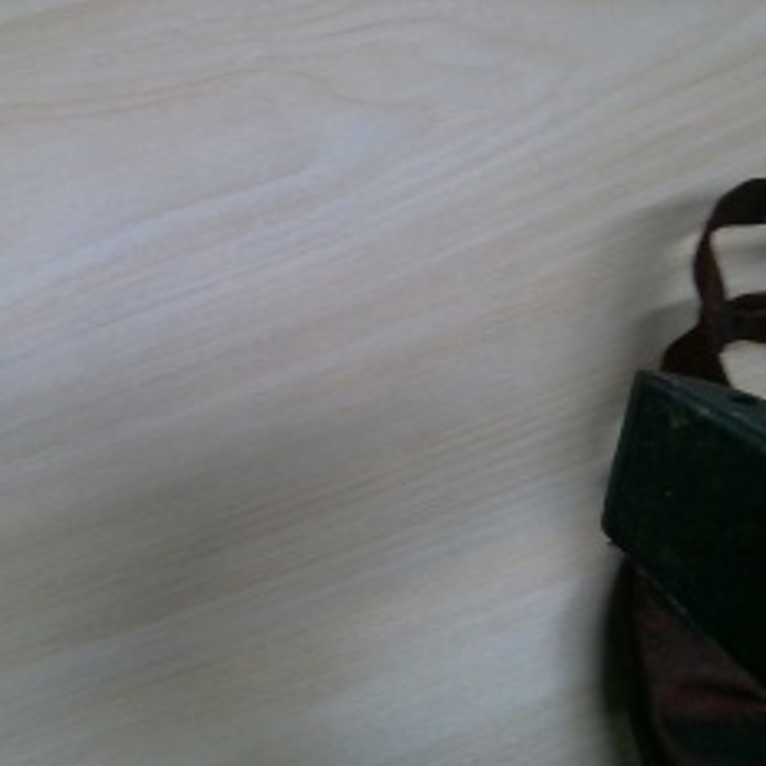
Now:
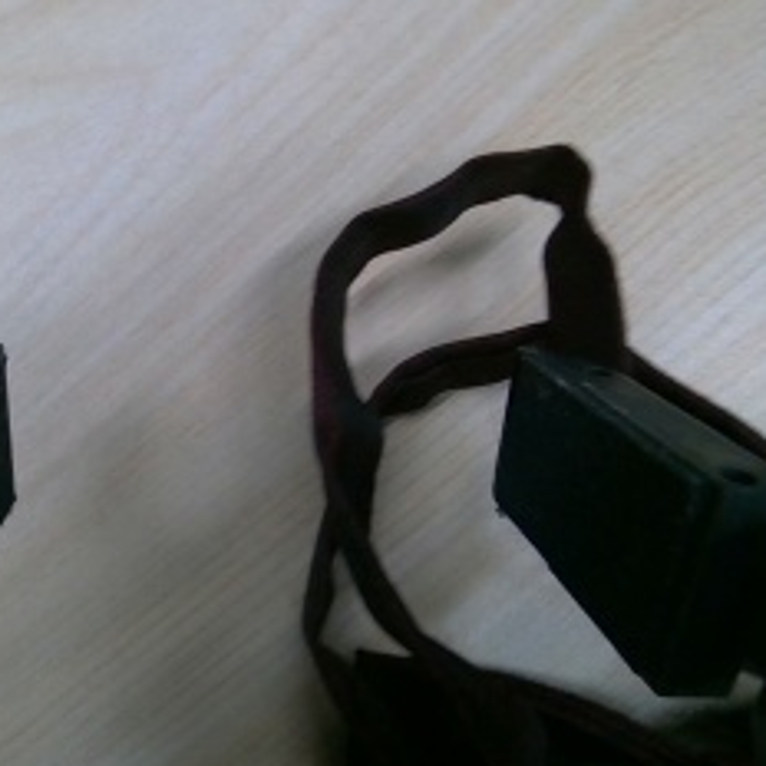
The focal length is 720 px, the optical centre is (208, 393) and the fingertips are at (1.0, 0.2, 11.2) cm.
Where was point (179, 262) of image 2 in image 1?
[572, 189]
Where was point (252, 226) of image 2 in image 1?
[641, 177]
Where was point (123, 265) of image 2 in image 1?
[528, 179]
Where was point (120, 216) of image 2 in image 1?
[533, 147]
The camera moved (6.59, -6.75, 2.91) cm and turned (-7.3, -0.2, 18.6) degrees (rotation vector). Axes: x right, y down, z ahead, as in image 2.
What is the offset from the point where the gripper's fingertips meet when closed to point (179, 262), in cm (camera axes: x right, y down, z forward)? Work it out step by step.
Same point in image 1: (572, 189)
Lens distortion: small
With the camera's turn undone = (572, 189) rotated by (7.3, 0.2, -18.6) degrees = (491, -28)
Parallax in x = 491 - 179 = 312 px
Pixels from centre = 491 - 208 = 283 px
Depth = (focal length * move right - pixels from centre * move ahead) / parallax = (720 * 6.59 - 283 * 2.91) / 312 = (4744.8 - 823.53) / 312 = 3921.27 / 312 = 12.6 cm
Right of the camera = (x - centre x) * depth / focal length = (179 - 208) * 12.6 / 720 = -0.5 cm
Down from the camera = (y - centre y) * depth / focal length = (262 - 393) * 12.6 / 720 = -2.3 cm
From the fingertips = (right, down, depth) - fingertips = (-0.5, -2.3, 12.6) - (1.0, 0.2, 11.2) = (-1.5, -2.5, 1.4) cm
Is that point where the fingertips would close? no
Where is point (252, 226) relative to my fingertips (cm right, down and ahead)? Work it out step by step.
Same point in image 1: (641, 177)
Lens distortion: small
With the camera's turn undone = (641, 177) rotated by (7.3, 0.2, -18.6) degrees = (558, -65)
Parallax in x = 558 - 252 = 306 px
Pixels from centre = 558 - 208 = 350 px
Depth = (focal length * move right - pixels from centre * move ahead) / parallax = (720 * 6.59 - 350 * 2.91) / 306 = (4744.8 - 1018.5) / 306 = 3726.3 / 306 = 12.2 cm
Right of the camera = (x - centre x) * depth / focal length = (252 - 208) * 12.2 / 720 = 0.7 cm
Down from the camera = (y - centre y) * depth / focal length = (226 - 393) * 12.2 / 720 = -2.8 cm
From the fingertips = (right, down, depth) - fingertips = (0.7, -2.8, 12.2) - (1.0, 0.2, 11.2) = (-0.3, -3.0, 1.0) cm
Is that point where the fingertips would close? no
